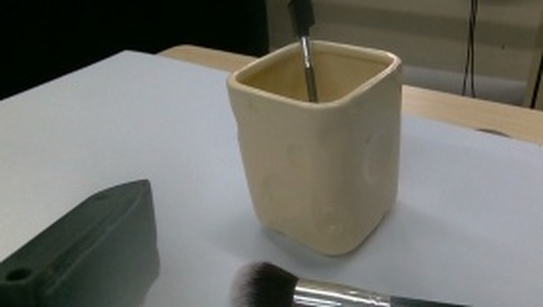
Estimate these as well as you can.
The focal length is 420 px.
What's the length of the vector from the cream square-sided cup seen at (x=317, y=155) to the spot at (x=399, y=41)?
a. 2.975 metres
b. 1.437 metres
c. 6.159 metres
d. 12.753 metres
b.
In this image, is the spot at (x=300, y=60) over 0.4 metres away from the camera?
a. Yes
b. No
b.
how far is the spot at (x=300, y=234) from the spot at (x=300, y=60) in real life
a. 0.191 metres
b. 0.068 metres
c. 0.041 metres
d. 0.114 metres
d.
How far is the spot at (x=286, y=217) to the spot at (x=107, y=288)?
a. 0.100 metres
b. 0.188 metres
b.
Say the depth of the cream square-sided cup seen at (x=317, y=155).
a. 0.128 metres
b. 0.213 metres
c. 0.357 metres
b.
